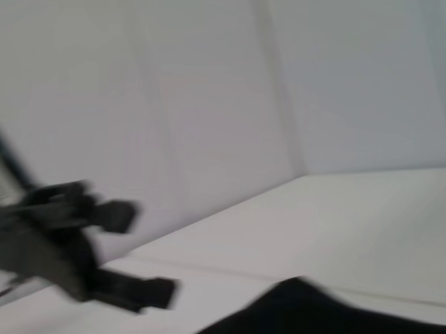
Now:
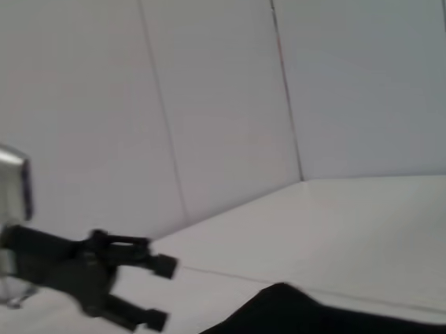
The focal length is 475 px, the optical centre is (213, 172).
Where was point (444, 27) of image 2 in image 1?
out of view
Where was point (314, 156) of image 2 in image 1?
[313, 151]
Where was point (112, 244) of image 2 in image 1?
moved
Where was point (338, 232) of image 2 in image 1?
[340, 226]
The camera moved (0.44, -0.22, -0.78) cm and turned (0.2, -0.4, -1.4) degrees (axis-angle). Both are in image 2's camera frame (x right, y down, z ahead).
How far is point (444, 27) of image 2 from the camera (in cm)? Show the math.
In image 1: out of view, so can't triangulate
Estimated depth ≈ 91.4 cm
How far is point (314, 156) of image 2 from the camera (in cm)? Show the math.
In image 1: (313, 151)
Lens distortion: small
With the camera's turn undone = (313, 151) rotated by (-0.2, 0.4, 1.4) degrees = (317, 155)
Disparity in x = 317 − 314 = 3 px, too small to triangulate
Estimated depth ≈ 119.6 cm
